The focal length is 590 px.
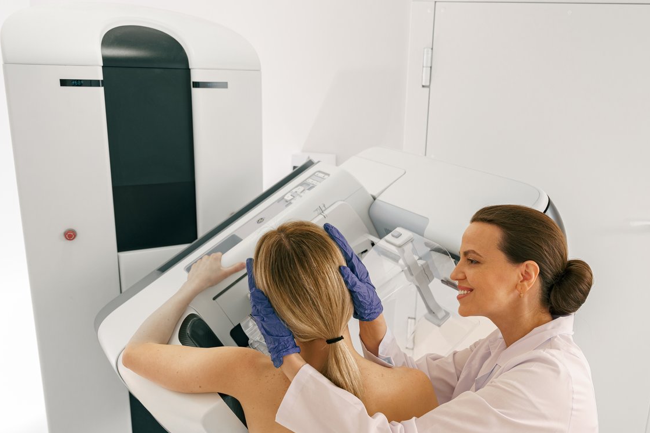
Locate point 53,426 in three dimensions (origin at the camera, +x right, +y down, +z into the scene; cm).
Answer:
(-66, 51, 148)

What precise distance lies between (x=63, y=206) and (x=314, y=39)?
1172 millimetres

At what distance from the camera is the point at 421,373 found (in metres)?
1.13

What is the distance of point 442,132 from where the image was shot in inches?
79.6

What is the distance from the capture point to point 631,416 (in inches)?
78.5

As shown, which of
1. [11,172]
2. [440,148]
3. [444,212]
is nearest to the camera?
[444,212]

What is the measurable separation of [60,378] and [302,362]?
2.48 feet

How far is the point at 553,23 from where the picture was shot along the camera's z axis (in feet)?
5.99

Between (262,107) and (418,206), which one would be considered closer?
(418,206)

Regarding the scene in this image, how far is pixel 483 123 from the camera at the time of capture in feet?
6.46

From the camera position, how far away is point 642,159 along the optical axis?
5.94ft

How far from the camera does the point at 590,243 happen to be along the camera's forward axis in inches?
75.0

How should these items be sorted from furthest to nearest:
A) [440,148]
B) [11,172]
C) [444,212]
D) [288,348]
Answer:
[11,172] > [440,148] > [444,212] > [288,348]

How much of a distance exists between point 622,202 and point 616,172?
0.10 m

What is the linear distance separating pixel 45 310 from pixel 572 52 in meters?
1.65

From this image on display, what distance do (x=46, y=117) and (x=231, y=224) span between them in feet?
1.46

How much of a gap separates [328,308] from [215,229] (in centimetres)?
56

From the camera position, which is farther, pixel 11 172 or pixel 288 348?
pixel 11 172

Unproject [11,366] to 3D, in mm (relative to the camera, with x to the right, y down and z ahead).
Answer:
(-1327, 642, 2610)

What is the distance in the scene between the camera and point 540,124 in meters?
1.90

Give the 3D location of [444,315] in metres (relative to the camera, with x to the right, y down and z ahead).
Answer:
(0.28, 0.23, 1.37)

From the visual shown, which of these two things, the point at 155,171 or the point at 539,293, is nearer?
the point at 539,293

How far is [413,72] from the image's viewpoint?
6.64 ft
